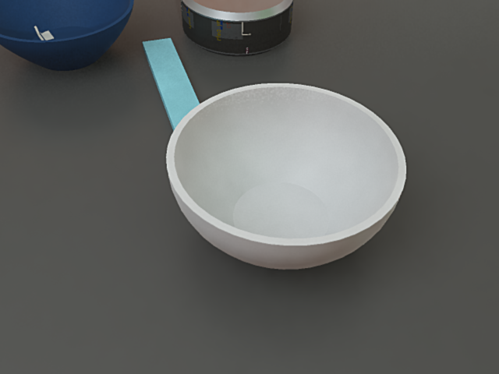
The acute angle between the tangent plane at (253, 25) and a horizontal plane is 90 degrees.
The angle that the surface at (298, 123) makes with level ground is 64 degrees.
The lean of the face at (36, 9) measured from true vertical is 38 degrees.
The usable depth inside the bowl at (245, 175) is 4.6 cm.
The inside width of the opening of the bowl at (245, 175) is 10.5 cm.
